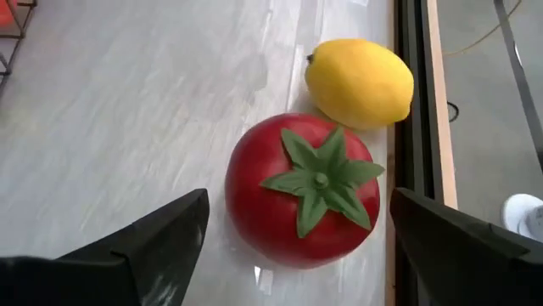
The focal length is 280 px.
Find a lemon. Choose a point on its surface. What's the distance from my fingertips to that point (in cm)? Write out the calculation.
Where the fingertips would meet: at (301, 201), depth ≈ 10.9 cm
Lemon: at (359, 77), depth ≈ 15.7 cm
Forward = object depth - fingertip depth = 15.7 - 10.9 = 4.8 cm
Right of the fingertips ≈ 3.7 cm
Down from the fingertips ≈ -6.2 cm
Total distance = √(forward² + right² + down²) = √(4.8² + 3.7² + (-6.2)²) = 8.7 cm
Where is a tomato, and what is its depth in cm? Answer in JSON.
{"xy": [263, 208], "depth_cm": 10.4}
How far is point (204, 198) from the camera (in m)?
0.10
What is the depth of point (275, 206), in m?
0.10
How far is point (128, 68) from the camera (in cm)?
18.2
